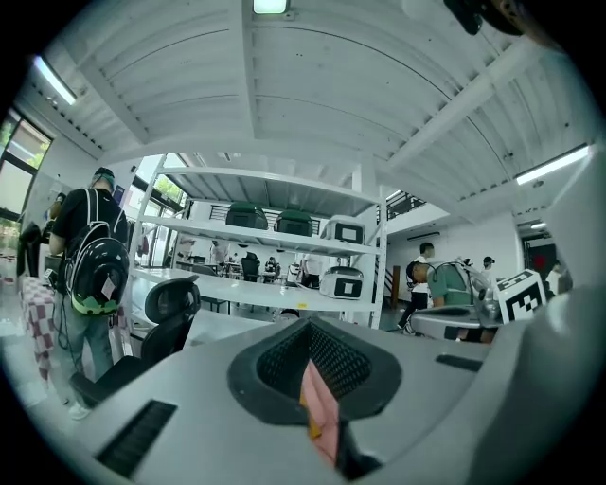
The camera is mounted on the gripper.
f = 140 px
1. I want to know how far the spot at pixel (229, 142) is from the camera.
1496 millimetres, roughly.
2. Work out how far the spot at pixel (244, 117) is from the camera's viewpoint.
The depth is 1184 millimetres.
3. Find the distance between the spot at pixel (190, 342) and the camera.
Its depth is about 688 millimetres.
